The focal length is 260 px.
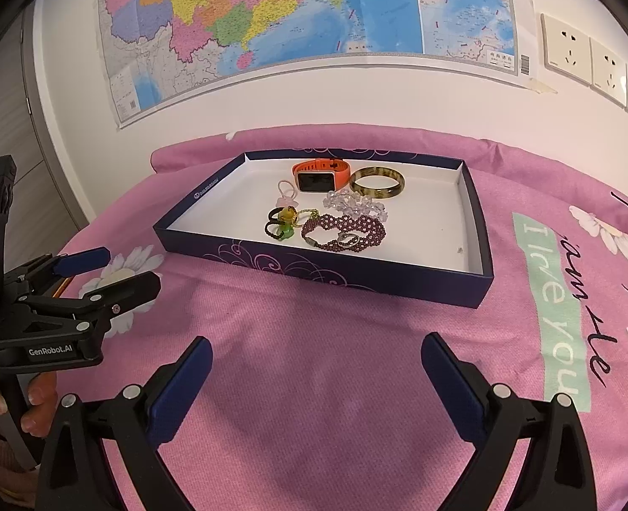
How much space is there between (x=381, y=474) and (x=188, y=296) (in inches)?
7.31

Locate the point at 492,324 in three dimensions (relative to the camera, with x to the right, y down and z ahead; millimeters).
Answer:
(117, 44, 135)

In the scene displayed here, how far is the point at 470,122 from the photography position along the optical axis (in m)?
0.274

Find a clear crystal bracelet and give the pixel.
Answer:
(356,203)

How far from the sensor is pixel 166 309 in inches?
7.28

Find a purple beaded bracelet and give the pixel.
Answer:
[347, 231]

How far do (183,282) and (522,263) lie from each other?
294 millimetres

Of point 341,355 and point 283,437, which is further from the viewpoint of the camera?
point 341,355

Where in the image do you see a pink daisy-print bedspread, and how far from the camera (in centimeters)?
(314, 375), 13.4 centimeters

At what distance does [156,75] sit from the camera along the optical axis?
0.388 meters

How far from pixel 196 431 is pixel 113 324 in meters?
0.139

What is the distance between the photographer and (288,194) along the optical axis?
0.287 m

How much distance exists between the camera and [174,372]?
74mm

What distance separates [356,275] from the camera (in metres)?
0.166

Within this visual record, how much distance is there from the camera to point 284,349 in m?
0.149

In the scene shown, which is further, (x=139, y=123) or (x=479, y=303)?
(x=139, y=123)

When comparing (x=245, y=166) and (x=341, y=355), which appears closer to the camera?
(x=341, y=355)

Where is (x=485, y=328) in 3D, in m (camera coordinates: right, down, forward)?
(0.110, 0.046, 0.134)

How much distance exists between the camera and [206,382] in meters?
0.135

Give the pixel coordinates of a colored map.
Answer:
(296, 21)

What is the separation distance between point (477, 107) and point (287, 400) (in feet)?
1.277
